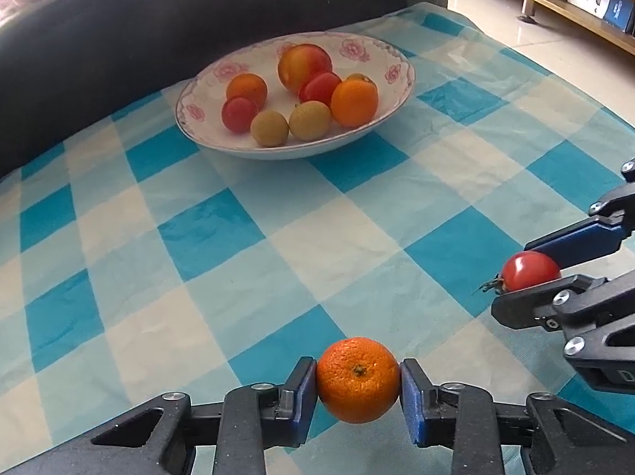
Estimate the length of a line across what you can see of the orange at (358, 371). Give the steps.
Real span ≈ 3.0 cm
Edges: (358, 337), (358, 422)
Span in pixels = 422 - 337 = 85 px
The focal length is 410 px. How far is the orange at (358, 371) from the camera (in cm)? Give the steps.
Depth = focal length · real span / span in pixels = 410 · 3.0 / 85 = 14.5 cm
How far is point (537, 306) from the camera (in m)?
0.15
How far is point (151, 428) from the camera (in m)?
0.08
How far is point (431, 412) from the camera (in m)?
0.10
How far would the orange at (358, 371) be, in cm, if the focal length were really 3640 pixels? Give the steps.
Depth = focal length · real span / span in pixels = 3640 · 3.0 / 85 = 128.5 cm
